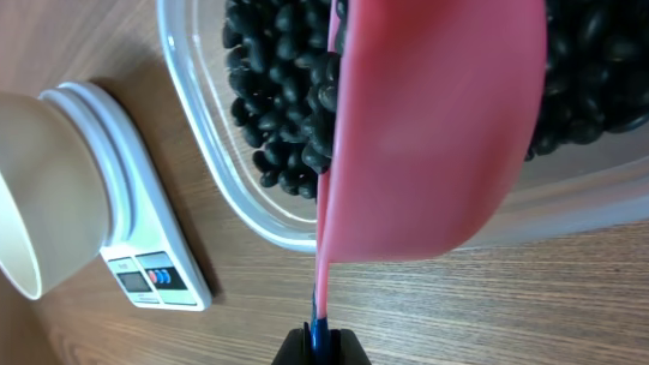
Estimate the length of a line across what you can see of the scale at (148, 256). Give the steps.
Actual size ≈ 21.4 cm
Opposite edges: (68, 81), (172, 308)
Apparent size = √((172 - 68)² + (308 - 81)²) = 250 px
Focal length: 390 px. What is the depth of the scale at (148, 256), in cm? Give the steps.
Distance from the camera = focal length × actual size / apparent size = 390 × 21.4 / 250 = 33.4 cm
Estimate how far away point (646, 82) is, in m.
0.09
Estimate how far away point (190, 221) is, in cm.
32.1
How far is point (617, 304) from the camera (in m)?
0.15
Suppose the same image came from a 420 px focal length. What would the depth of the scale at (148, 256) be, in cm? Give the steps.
Distance from the camera = focal length × actual size / apparent size = 420 × 21.4 / 250 = 36.0 cm
